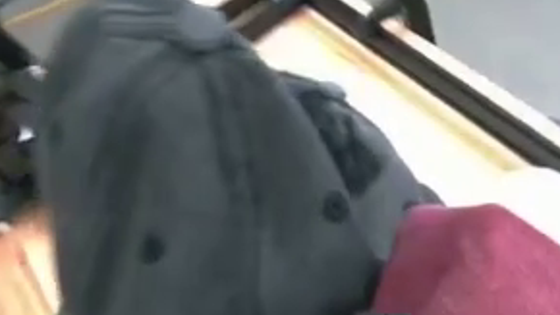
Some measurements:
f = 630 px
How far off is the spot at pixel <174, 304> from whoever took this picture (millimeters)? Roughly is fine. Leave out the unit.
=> 204
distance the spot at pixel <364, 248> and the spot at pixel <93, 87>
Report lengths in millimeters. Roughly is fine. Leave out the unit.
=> 102
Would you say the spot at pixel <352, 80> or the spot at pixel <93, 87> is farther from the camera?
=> spot at pixel <352, 80>
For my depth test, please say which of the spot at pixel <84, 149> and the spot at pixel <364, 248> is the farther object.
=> spot at pixel <84, 149>
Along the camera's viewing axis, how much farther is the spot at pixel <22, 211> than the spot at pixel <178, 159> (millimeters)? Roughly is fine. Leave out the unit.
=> 479
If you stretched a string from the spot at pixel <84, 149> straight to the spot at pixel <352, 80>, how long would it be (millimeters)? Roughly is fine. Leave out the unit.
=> 456
